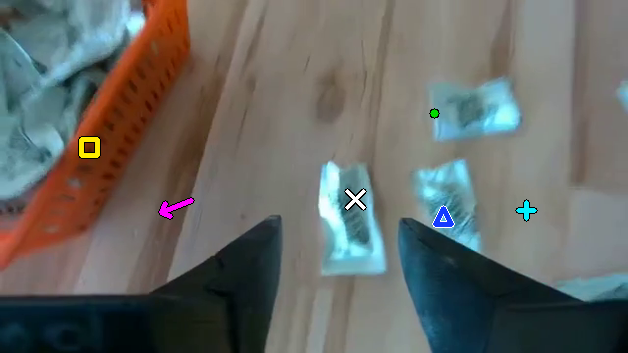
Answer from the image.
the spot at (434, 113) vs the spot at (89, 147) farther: spot at (434, 113)
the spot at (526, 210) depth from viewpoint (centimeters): 19
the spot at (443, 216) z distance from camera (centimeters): 18
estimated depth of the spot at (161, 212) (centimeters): 17
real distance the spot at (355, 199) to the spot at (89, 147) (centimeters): 13
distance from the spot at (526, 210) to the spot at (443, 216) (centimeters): 5
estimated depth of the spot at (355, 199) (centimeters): 18
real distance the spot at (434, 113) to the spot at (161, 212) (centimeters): 17
